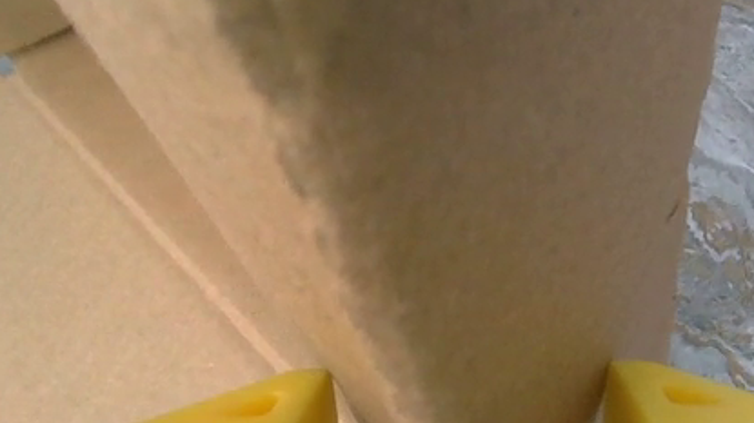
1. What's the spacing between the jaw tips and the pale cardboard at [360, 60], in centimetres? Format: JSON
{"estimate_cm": 6.5}
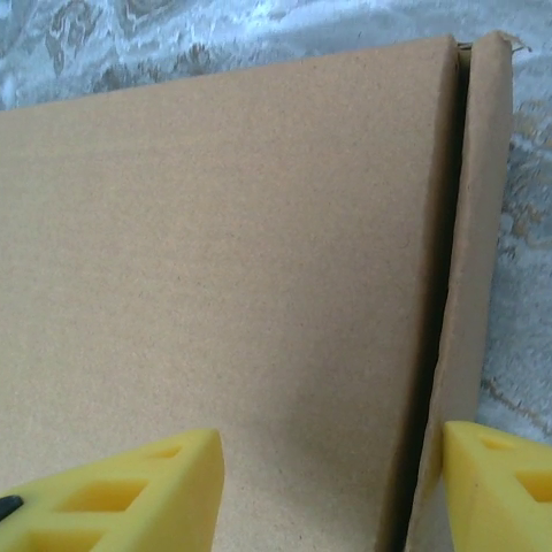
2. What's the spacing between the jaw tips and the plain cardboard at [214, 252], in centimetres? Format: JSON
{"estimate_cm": 6.3}
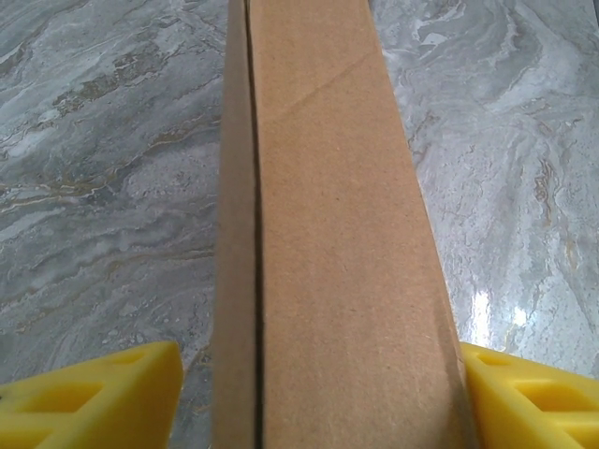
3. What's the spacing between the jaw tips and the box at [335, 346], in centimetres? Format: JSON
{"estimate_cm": 1.9}
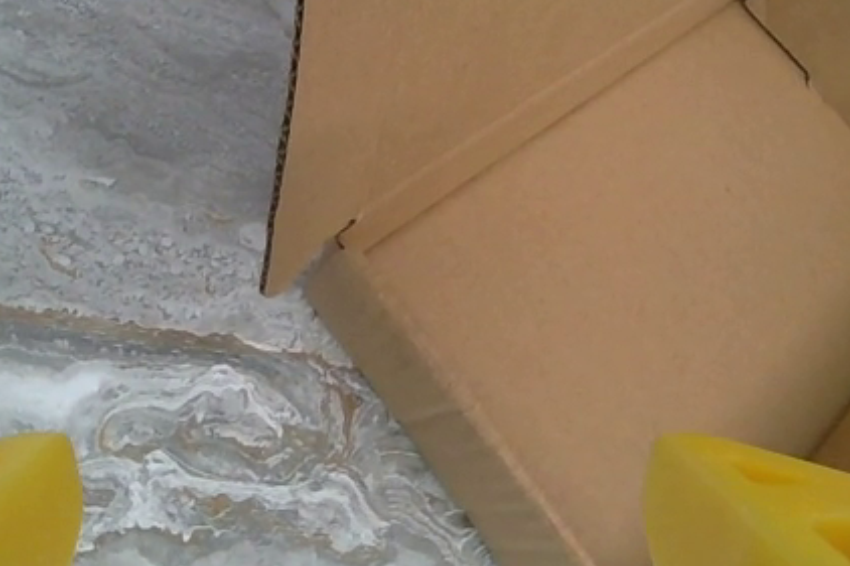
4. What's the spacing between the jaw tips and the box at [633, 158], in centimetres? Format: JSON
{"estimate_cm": 26.9}
